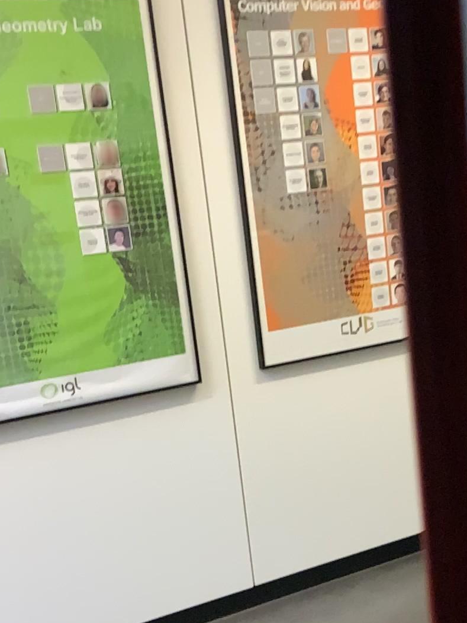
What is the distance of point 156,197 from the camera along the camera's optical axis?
3011 mm

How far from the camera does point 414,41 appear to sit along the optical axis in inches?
10.0

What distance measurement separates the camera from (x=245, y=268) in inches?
125

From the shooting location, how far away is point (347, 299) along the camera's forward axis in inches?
132

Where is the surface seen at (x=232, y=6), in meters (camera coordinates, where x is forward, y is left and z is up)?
(3.08, 0.00, 0.97)

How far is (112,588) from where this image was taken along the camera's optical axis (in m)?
3.07

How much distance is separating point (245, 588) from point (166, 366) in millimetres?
867

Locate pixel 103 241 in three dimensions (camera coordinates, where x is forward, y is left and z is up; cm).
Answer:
(295, 40, 21)

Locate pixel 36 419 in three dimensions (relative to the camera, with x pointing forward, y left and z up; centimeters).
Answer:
(291, 60, -33)

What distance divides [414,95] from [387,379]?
325 centimetres

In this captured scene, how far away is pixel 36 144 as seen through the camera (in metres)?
2.85

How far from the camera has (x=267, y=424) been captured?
10.7 ft

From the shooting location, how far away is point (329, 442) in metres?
3.39

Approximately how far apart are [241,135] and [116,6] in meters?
0.54

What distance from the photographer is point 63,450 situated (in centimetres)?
296
